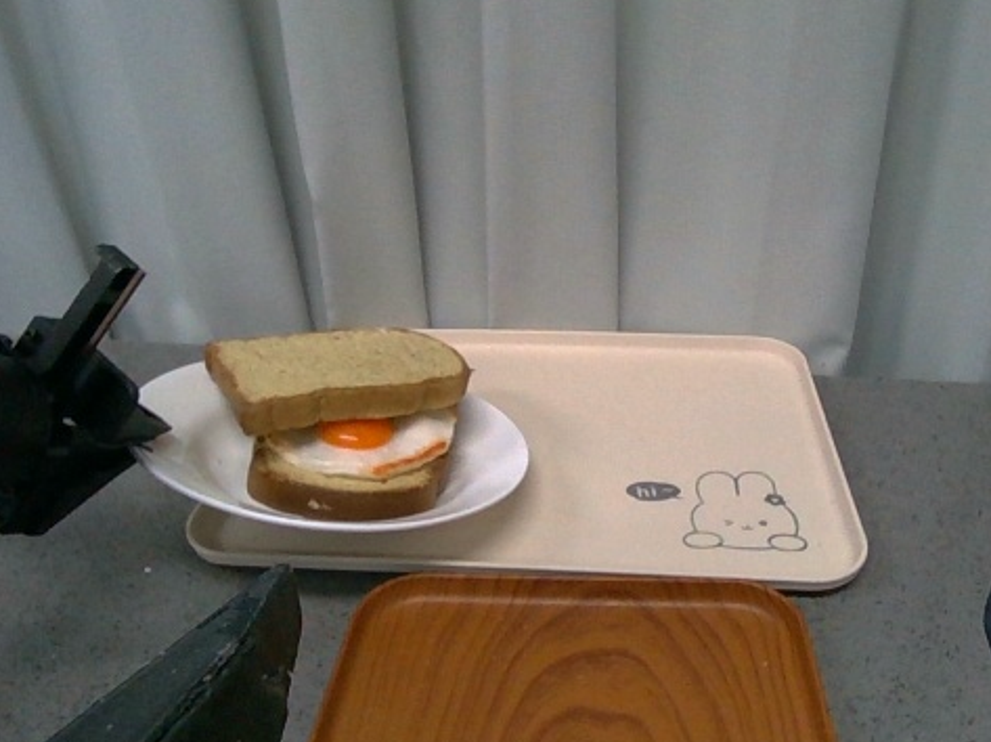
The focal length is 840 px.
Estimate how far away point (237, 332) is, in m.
0.667
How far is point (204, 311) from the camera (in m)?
0.661
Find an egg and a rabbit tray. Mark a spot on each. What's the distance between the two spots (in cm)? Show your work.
Egg: pixel (363, 449), depth ≈ 45.7 cm
Rabbit tray: pixel (686, 460), depth ≈ 53.4 cm
Offset in the image plane ≈ 18.9 cm
Depth offset = 53.4 - 45.7 = 7.7 cm
Distance = √(offset in the image plane² + depth offset²) = √(18.9² + 7.7²) = 20.4 cm
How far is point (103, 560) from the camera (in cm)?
46.1
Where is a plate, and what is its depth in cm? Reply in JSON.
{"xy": [202, 460], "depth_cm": 44.9}
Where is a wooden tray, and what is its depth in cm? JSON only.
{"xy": [522, 732], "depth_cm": 36.2}
